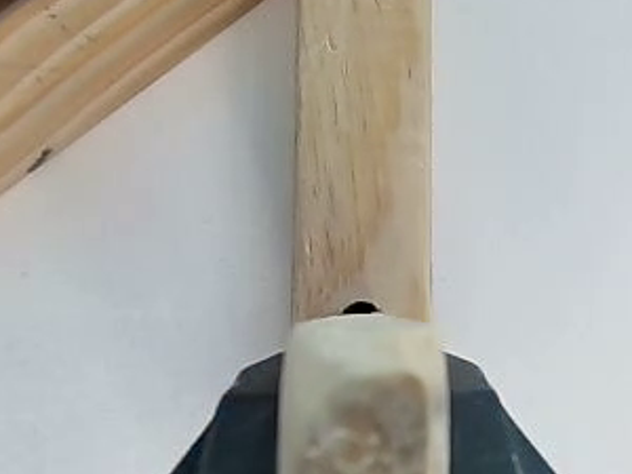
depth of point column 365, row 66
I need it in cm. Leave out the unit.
14.4
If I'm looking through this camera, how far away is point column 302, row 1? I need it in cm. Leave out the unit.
14.7
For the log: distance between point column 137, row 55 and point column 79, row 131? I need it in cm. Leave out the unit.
2.1
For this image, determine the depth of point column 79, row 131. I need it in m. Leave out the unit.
0.148
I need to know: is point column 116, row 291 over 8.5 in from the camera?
no
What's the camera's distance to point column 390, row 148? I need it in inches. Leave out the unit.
5.5
